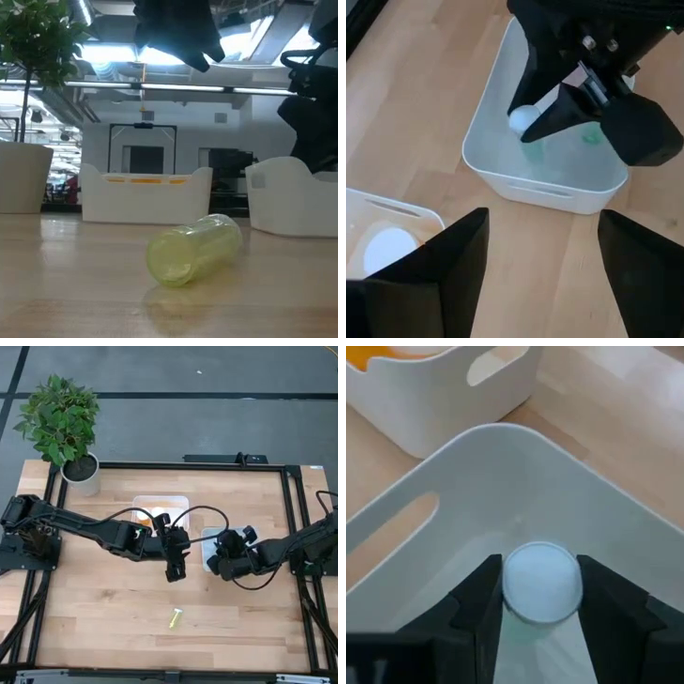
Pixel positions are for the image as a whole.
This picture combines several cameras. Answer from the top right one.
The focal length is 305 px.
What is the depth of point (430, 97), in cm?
40.9
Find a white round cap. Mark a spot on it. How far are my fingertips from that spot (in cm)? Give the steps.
Where the fingertips would meet: at (545, 225), depth ≈ 11.0 cm
White round cap: at (390, 249), depth ≈ 24.3 cm
Forward = object depth - fingertip depth = 24.3 - 11.0 = 13.3 cm
Right of the fingertips ≈ -11.2 cm
Down from the fingertips ≈ 4.3 cm
Distance = √(forward² + right² + down²) = √(13.3² + (-11.2)² + 4.3²) = 17.9 cm
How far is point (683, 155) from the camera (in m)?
0.319
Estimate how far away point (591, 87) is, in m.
0.213
